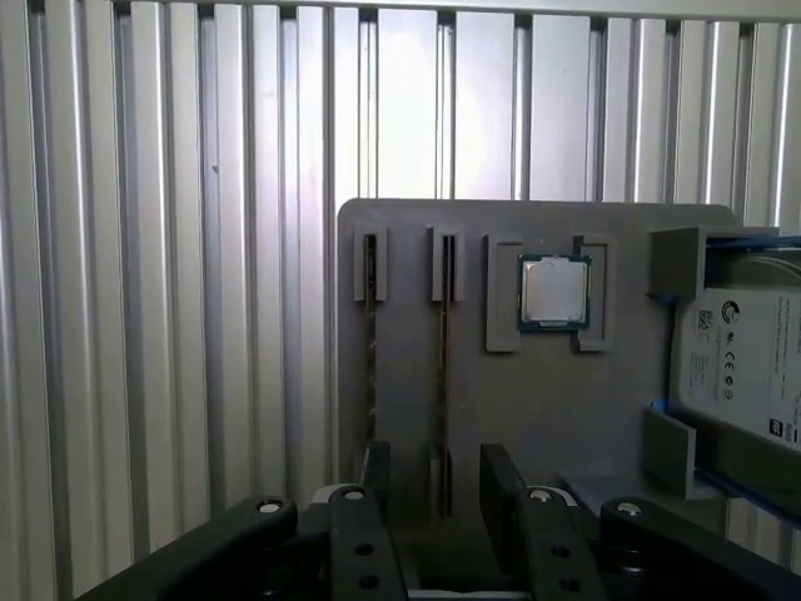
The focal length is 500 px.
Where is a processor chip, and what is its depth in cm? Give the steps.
Pixel: (555, 282)
Edge pixels: (555, 257), (555, 328)
Apparent span = 328 - 257 = 71 px
Physical span: about 3.5 cm
Distance = focal length * physical span / apparent span = 500 * 3.5 / 71 = 24.6 cm
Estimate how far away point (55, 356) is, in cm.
24.9
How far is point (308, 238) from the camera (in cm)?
25.0
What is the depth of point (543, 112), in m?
0.251
